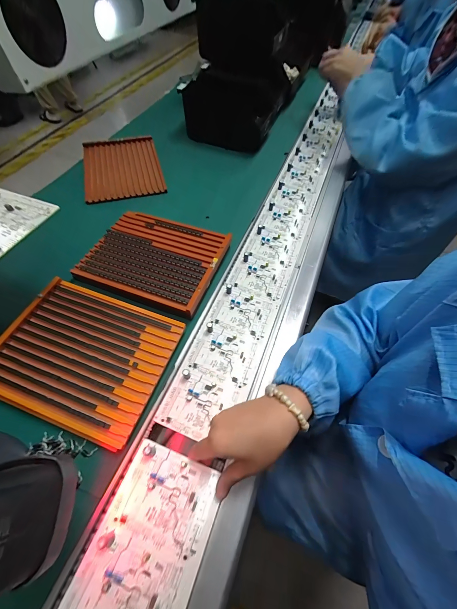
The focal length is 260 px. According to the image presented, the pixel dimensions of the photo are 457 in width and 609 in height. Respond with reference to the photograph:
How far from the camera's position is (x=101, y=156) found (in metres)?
0.66

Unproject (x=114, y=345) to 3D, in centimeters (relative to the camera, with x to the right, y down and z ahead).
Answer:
(-16.9, 6.1, 37.9)

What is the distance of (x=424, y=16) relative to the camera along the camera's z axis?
3.330 ft

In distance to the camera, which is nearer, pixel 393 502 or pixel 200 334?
pixel 393 502

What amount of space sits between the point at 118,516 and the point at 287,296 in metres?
0.40

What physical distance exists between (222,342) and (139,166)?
0.53 m

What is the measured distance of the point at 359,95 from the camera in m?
0.61

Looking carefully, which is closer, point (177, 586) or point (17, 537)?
point (17, 537)

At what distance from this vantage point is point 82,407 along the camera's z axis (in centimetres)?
33.3

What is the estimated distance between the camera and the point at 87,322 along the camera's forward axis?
398 millimetres

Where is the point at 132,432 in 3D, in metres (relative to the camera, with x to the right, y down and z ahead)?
(-0.122, 0.164, 0.327)

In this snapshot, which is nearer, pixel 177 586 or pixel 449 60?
pixel 177 586

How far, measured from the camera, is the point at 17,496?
0.17 metres

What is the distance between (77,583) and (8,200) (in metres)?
0.46

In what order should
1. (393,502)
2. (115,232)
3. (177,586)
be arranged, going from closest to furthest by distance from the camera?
1. (393,502)
2. (177,586)
3. (115,232)

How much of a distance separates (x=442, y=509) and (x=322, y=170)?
0.74 metres

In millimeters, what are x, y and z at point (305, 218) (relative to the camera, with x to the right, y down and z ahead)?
(178, -199, 595)

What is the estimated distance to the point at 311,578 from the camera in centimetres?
81.3

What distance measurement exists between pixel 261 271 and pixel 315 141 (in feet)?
1.83

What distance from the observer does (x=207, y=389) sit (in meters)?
0.39

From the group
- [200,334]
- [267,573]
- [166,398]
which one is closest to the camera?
[166,398]

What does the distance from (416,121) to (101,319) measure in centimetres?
75.5

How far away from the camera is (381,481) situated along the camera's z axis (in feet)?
0.79
